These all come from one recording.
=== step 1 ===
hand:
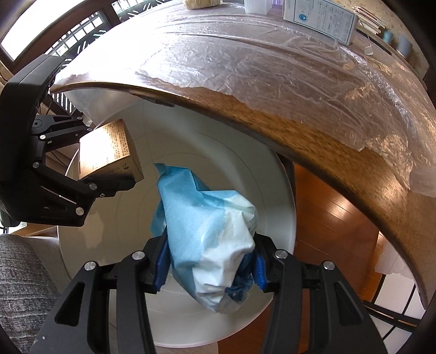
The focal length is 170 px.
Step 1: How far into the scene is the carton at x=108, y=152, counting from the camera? 0.099 meters.
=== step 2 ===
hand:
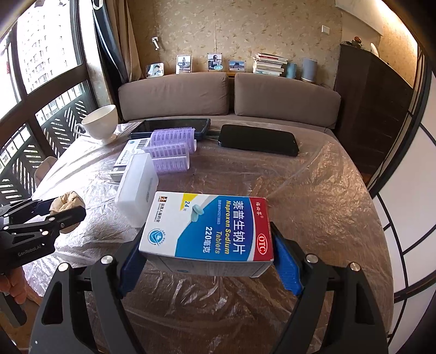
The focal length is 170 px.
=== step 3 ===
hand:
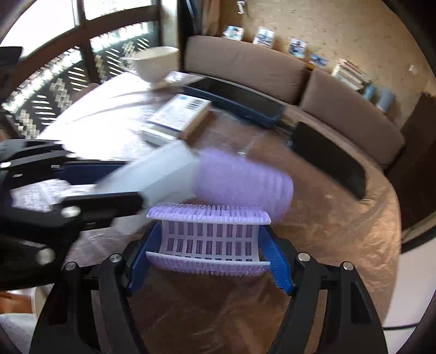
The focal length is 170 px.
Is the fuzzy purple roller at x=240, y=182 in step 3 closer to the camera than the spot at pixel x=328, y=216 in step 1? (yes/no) Yes.
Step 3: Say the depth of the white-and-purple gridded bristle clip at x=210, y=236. 0.106 meters.
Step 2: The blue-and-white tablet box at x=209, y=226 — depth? 0.091 meters.
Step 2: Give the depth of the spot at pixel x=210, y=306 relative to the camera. 0.127 meters.
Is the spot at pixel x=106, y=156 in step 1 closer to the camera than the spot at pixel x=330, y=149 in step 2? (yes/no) Yes.
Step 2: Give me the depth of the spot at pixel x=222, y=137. 0.296 meters.
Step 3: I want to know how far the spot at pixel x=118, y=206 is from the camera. 0.085 meters.
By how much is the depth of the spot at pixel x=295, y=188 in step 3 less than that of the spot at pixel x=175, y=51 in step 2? 0.971 meters.
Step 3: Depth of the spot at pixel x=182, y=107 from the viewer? 0.218 meters.
